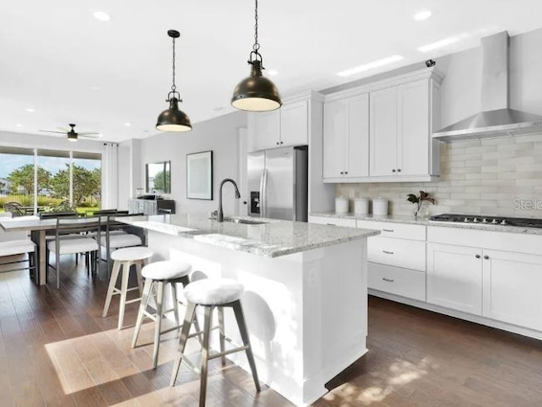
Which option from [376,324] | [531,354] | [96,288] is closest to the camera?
[531,354]

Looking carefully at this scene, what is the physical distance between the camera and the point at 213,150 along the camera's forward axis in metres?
6.50

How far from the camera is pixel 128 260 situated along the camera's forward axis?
9.29ft

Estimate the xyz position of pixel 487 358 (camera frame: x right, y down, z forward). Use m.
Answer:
(1.52, 1.09, 2.36)

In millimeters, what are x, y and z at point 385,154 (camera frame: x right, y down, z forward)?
(1270, -540, 3724)

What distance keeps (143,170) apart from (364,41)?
285 inches

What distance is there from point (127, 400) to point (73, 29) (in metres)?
2.94

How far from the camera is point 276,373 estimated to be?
6.55 feet

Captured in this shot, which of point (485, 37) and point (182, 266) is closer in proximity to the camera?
point (182, 266)

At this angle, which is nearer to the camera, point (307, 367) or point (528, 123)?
point (307, 367)

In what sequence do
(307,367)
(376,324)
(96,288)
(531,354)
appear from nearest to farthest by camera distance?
(307,367) < (531,354) < (376,324) < (96,288)

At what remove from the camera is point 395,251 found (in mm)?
3377

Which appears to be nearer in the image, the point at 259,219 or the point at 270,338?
the point at 270,338

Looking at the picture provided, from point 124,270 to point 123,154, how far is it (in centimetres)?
778

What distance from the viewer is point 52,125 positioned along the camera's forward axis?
7093mm

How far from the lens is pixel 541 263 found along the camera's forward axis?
2.52 m

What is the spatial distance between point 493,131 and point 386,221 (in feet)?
3.98

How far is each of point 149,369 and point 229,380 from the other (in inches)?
21.8

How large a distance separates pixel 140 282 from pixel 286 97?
2.93 meters

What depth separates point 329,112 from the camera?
4268 millimetres

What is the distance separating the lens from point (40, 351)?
2.43m

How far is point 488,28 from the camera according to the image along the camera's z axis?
2.90 metres

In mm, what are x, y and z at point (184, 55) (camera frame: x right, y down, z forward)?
(-902, -1538, 3495)
